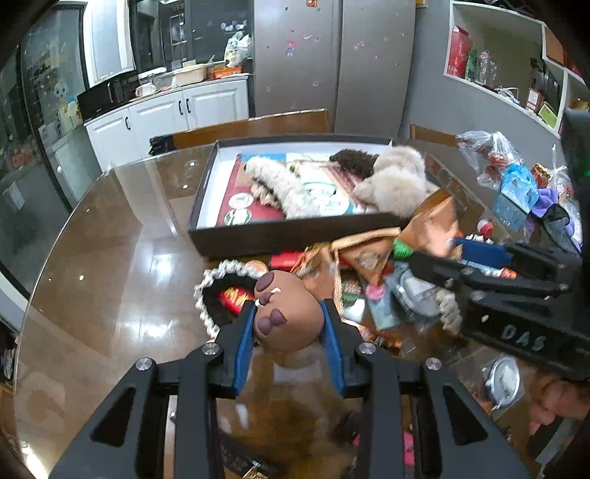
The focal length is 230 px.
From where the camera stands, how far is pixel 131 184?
0.331 metres

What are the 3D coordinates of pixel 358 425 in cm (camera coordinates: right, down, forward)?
(4.6, 11.8, 11.2)

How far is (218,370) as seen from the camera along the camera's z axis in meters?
0.070

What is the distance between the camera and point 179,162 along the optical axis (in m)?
0.372

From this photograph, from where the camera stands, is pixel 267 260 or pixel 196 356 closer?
pixel 196 356

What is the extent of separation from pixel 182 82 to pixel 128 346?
170.7 centimetres

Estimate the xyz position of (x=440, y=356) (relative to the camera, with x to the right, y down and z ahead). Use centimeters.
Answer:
(13.0, 9.4, 14.8)

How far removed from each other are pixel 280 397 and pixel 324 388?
0.033 meters

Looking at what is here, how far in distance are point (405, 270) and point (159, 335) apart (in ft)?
0.778

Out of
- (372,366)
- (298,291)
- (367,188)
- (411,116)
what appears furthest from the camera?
(411,116)

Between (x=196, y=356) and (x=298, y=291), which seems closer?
(x=196, y=356)

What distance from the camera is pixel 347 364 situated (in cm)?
7.3

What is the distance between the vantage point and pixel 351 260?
190mm

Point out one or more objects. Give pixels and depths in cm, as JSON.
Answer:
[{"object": "packet", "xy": [431, 225], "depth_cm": 12.8}, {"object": "brown paw-shaped toy", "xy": [286, 317], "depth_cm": 9.6}, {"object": "black box", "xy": [288, 232], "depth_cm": 20.2}]

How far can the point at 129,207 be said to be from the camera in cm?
28.5

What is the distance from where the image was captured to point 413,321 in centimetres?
17.4

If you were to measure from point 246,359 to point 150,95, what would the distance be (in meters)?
1.789

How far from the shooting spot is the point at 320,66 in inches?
34.80
